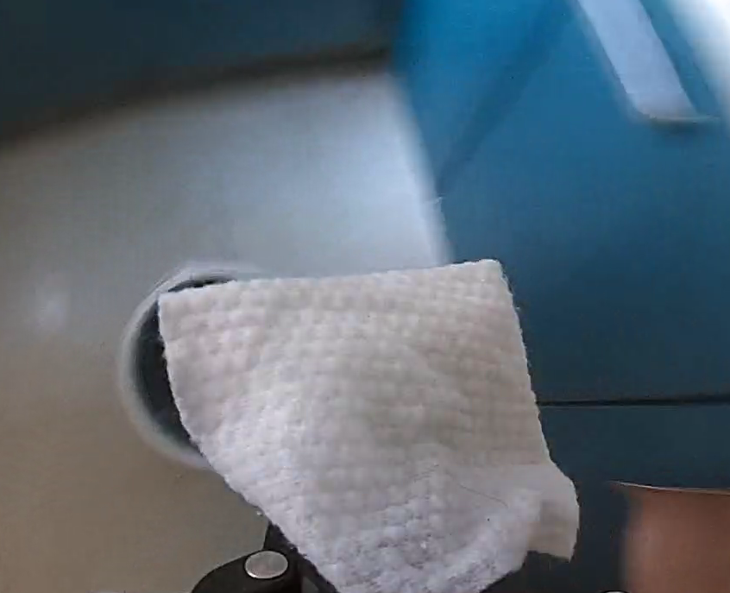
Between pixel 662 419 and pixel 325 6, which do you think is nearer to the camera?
pixel 662 419

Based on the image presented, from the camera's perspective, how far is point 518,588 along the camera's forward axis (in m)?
0.072

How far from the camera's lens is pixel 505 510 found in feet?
0.287

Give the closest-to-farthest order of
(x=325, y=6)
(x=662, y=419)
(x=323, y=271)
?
1. (x=662, y=419)
2. (x=325, y=6)
3. (x=323, y=271)

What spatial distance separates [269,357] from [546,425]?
1.936ft

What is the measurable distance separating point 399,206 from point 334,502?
3.070 feet

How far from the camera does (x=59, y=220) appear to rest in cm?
91.4

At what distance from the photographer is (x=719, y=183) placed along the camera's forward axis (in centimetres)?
27.4

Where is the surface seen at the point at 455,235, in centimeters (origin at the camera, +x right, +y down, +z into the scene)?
(14.4, -9.8, 83.3)

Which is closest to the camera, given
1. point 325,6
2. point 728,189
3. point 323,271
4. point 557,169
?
point 728,189

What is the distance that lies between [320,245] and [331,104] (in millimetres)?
299

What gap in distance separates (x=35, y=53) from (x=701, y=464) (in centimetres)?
100.0

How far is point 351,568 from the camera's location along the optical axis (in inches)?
2.97

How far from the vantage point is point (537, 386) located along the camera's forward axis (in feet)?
2.060

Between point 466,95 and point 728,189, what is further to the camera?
point 466,95

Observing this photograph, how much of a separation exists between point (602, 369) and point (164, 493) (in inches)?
29.28

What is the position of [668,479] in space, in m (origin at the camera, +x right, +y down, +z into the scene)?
(0.255, 0.150, 0.372)

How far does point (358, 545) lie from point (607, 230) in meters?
0.411

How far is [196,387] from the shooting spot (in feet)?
0.301

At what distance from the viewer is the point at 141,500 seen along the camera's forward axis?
32.75 inches

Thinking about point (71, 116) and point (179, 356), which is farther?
point (71, 116)

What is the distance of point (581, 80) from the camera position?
0.399 m

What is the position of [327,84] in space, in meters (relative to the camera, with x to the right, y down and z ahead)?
(-0.075, -0.436, 1.026)
